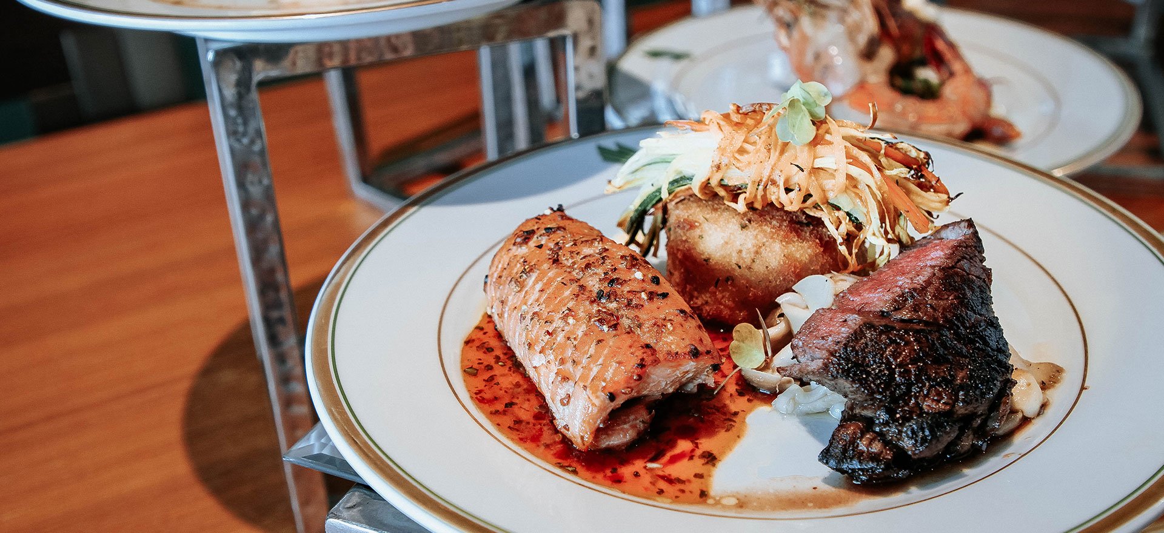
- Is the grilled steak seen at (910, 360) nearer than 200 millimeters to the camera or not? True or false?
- False
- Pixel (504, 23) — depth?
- I'd say 16.6 inches.
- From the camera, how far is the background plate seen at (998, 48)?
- It's roughly 25.6 inches from the lens.
